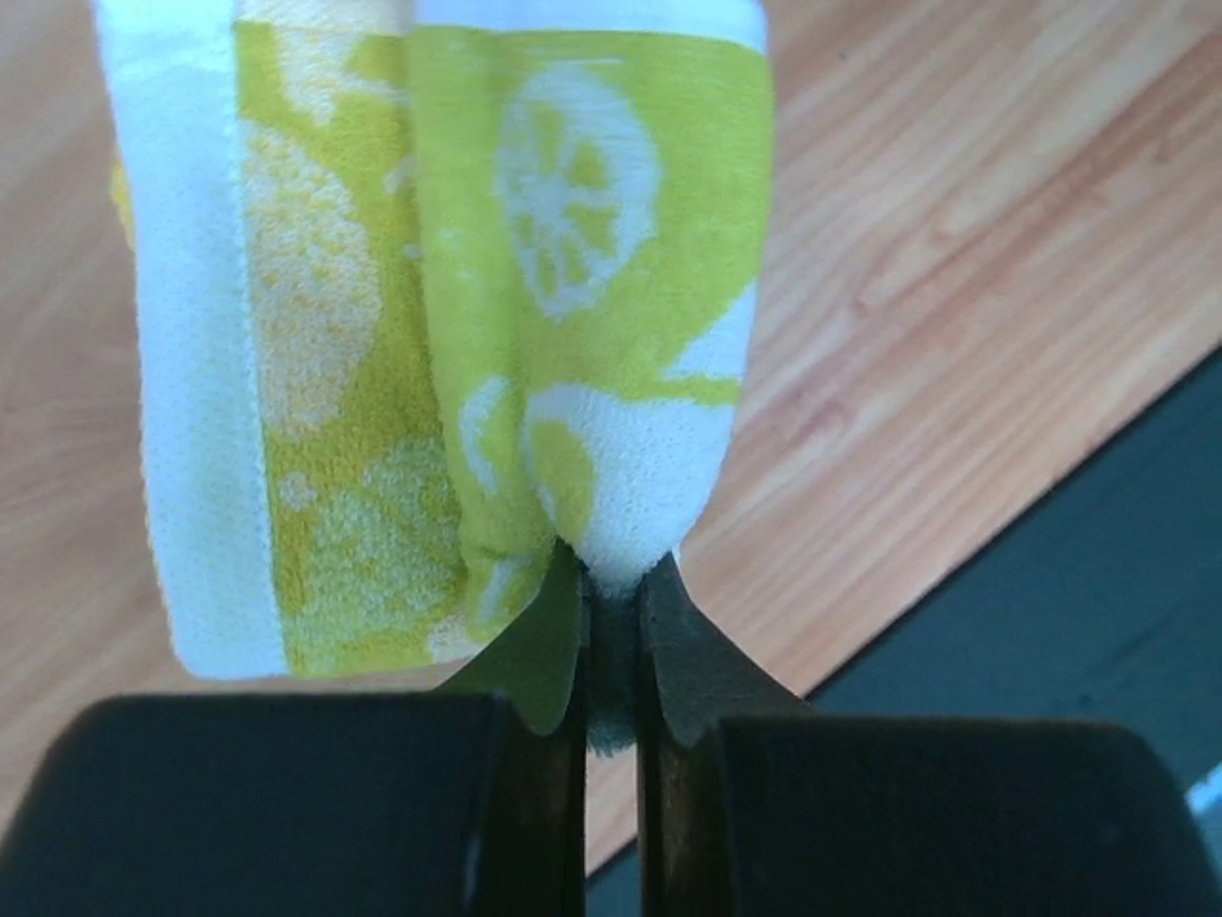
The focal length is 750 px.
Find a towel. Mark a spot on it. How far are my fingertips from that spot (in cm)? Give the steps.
Where the fingertips would meet: at (618, 567), depth ≈ 14.9 cm
Towel: at (447, 237), depth ≈ 12.3 cm
Ahead = object depth - fingertip depth = 12.3 - 14.9 = -2.6 cm
Right of the fingertips ≈ -2.8 cm
Down from the fingertips ≈ -5.8 cm
Distance = √(ahead² + right² + down²) = √((-2.6)² + (-2.8)² + (-5.8)²) = 6.9 cm
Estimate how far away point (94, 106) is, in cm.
13.3
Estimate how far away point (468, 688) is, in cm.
7.9
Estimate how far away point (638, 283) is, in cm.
11.0
